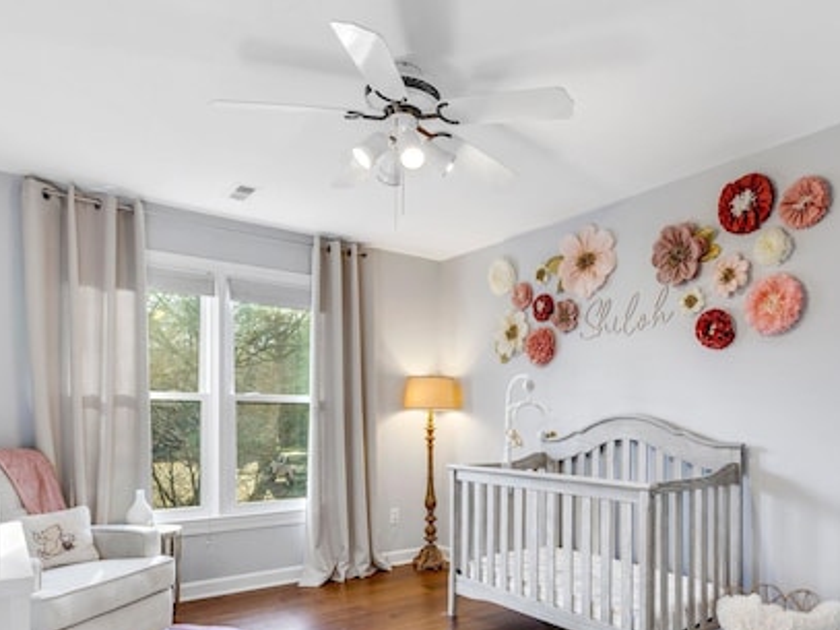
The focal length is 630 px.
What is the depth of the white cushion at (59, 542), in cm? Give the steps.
Endpoints: (28, 544), (92, 532)
Actual size: about 28.5 cm
Size in pixels = sqrt((92 - 28)^2 + (544 - 532)^2) = 65 px
Distance = focal length * actual size / size in pixels = 630 * 28.5 / 65 = 276.2 cm
